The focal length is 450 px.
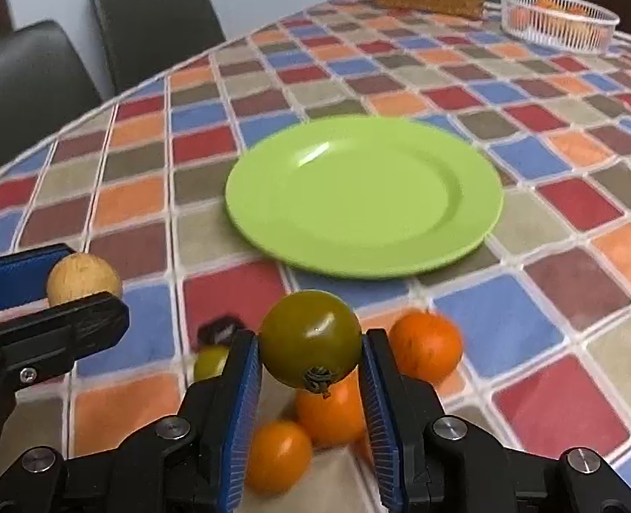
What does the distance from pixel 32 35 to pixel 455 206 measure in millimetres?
906

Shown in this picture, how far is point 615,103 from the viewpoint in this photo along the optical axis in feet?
1.683

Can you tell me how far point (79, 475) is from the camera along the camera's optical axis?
67 millimetres

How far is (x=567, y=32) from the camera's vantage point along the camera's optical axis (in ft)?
2.250

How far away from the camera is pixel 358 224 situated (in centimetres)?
33.7

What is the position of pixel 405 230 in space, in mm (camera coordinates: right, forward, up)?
(66, 328, 19)

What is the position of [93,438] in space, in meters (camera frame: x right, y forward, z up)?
(-0.122, 0.216, -0.103)

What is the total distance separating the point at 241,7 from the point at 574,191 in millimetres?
1419

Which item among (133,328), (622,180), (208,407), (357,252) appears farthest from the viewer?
(622,180)

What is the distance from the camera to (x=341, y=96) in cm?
52.8

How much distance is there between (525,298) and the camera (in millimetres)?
278

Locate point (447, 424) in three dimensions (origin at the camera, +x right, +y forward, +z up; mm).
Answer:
(24, 79, -32)

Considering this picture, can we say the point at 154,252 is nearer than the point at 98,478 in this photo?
No

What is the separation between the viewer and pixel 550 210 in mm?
345

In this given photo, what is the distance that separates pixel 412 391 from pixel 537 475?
0.033 metres

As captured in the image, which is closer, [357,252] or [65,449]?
[65,449]

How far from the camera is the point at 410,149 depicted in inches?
15.93

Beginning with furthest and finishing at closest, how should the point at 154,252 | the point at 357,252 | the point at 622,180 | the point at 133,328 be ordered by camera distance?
the point at 622,180 → the point at 154,252 → the point at 357,252 → the point at 133,328

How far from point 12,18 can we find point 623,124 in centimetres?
118.6

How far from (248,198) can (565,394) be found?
26.3cm

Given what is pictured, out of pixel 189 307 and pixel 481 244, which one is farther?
pixel 481 244

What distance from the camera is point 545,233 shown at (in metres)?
0.325

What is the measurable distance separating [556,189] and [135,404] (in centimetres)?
37.3
